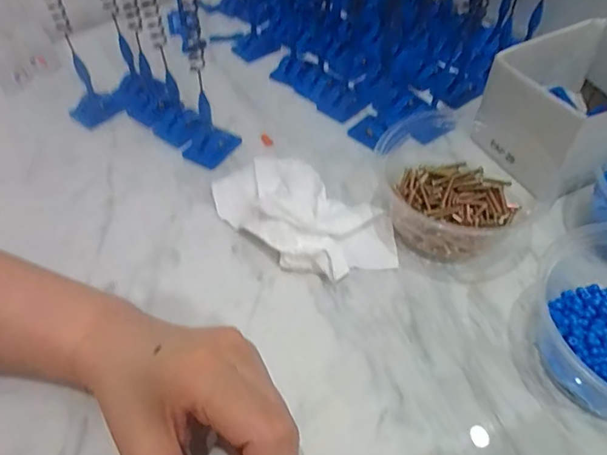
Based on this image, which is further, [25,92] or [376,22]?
[376,22]

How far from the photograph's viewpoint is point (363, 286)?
1.084 ft

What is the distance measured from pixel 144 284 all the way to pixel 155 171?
110 mm

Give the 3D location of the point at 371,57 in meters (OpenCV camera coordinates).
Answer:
(0.069, -0.172, 0.487)

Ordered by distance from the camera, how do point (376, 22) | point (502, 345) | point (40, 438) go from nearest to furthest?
1. point (40, 438)
2. point (502, 345)
3. point (376, 22)

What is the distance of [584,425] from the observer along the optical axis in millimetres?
267

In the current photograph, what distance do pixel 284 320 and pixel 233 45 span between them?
12.90 inches

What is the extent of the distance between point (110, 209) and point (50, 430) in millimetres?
167

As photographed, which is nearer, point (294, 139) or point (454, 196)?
point (454, 196)

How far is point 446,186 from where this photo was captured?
0.36m

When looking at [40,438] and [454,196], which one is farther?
[454,196]

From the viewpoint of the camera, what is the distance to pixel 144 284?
0.33 metres

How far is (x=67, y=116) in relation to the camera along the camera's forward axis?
1.445 ft

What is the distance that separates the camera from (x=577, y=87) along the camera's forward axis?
42.6cm

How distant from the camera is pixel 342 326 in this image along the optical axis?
12.30 inches

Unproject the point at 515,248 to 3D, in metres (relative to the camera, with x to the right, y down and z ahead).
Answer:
(0.153, 0.015, 0.346)

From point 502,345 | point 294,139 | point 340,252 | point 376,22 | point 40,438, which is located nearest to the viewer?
point 40,438

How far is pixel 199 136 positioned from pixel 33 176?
144 mm

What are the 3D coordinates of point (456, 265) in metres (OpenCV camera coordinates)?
(0.108, 0.027, 0.340)

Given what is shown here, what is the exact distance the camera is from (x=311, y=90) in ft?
1.51

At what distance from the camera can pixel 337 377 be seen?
289 mm

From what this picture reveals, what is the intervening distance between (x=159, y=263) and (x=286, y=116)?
0.615ft

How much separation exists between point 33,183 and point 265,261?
0.22m
